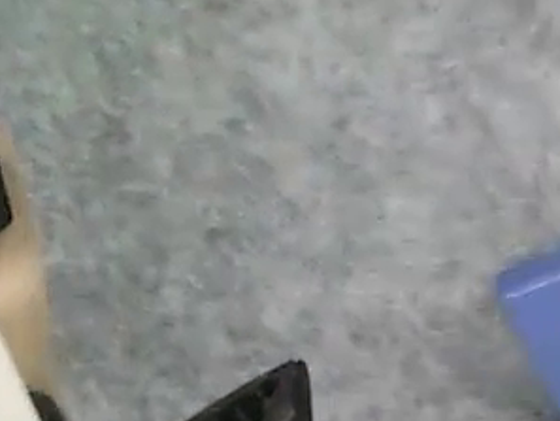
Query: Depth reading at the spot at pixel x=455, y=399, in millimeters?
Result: approx. 158 millimetres
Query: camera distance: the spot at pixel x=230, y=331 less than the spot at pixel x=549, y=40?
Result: no
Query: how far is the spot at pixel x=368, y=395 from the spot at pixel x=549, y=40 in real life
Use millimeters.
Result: approx. 74 millimetres
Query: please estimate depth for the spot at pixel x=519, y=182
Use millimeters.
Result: approx. 139 millimetres
